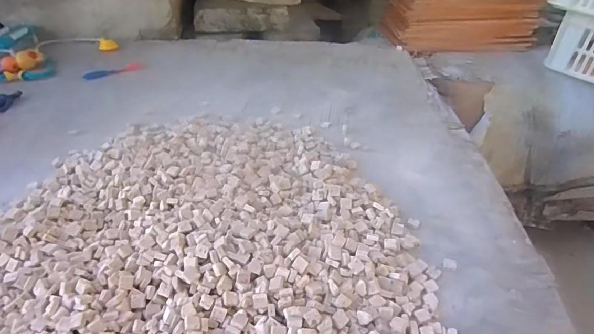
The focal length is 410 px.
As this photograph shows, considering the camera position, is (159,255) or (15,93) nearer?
(159,255)

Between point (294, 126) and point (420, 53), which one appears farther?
point (420, 53)

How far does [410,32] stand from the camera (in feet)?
3.514

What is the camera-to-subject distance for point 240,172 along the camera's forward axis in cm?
62.4

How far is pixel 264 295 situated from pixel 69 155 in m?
0.470

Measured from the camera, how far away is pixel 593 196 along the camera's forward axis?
40.99 inches

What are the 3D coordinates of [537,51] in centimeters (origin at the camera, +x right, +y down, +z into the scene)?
(64.5, -30.9, 110.3)

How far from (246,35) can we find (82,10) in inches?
17.82

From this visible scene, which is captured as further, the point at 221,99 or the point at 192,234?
the point at 221,99

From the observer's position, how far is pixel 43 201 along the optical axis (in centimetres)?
61.7

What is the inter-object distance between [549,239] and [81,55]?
1367 mm

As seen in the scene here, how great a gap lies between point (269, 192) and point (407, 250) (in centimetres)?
20.7

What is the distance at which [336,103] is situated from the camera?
2.822 ft

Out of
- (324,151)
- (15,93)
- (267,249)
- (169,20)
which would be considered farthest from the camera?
(169,20)

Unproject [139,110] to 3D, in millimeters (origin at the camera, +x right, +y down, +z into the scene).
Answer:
(-319, -115, 830)

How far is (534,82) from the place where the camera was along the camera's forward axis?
3.307ft

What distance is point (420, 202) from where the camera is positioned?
2.036 ft

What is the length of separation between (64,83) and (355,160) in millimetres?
670

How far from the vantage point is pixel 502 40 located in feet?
3.549

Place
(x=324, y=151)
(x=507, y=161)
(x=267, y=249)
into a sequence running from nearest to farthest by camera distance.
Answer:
(x=267, y=249) < (x=324, y=151) < (x=507, y=161)

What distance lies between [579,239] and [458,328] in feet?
3.207

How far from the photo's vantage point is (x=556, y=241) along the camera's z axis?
46.89 inches

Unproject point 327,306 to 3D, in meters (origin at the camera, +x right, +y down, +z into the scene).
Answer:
(0.034, 0.157, 0.459)
